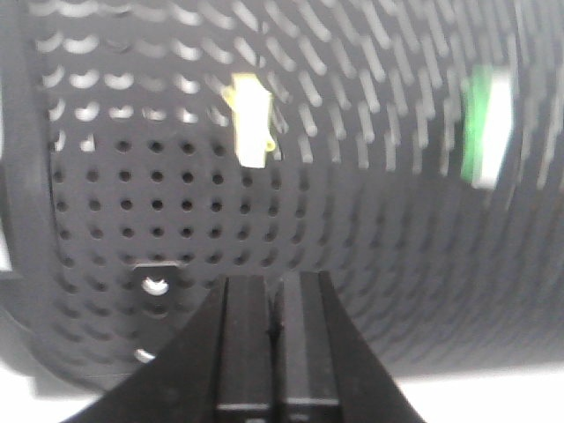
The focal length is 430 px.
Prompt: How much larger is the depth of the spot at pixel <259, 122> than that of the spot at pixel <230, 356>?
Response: approximately 5.6 inches

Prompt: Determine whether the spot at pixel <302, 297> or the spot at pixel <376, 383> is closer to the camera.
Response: the spot at pixel <376, 383>

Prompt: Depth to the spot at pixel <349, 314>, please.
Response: approximately 10.8 inches

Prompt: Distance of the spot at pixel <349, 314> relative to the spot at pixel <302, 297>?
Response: approximately 7.5 inches

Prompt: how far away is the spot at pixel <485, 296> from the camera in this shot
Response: approximately 11.3 inches

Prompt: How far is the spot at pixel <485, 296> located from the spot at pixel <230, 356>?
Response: approximately 10.1 inches

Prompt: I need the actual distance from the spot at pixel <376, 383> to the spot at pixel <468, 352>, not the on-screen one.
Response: approximately 10.5 inches

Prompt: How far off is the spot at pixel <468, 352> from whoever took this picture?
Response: approximately 11.7 inches

